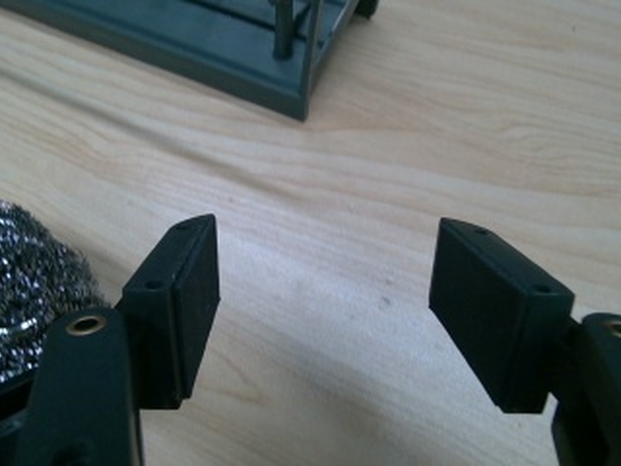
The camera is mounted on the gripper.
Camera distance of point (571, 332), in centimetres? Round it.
7 centimetres

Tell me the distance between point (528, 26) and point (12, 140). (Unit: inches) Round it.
11 inches

